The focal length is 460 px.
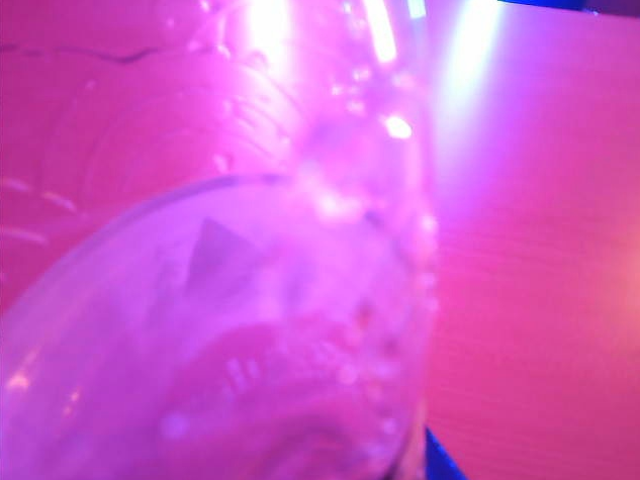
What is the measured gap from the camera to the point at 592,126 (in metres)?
0.393

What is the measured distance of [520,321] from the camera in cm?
24.3

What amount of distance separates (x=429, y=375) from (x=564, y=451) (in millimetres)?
63

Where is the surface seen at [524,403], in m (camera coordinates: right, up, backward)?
(0.093, -0.075, -0.210)

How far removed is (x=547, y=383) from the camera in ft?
0.715

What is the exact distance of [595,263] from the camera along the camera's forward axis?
0.908ft

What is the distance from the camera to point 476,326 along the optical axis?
240 mm

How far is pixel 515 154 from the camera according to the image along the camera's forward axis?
35.8 centimetres

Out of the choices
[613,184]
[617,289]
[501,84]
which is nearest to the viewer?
[617,289]

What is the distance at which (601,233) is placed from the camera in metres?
0.296

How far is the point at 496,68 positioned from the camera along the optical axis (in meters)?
0.465

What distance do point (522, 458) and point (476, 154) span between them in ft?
0.753

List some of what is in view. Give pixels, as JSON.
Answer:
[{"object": "bottle", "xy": [229, 301]}]

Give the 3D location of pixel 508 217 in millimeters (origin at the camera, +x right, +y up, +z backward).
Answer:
(125, 15, -304)

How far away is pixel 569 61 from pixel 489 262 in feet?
1.104

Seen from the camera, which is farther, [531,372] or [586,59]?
[586,59]

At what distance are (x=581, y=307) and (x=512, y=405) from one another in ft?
0.262

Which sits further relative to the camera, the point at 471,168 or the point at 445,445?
the point at 471,168
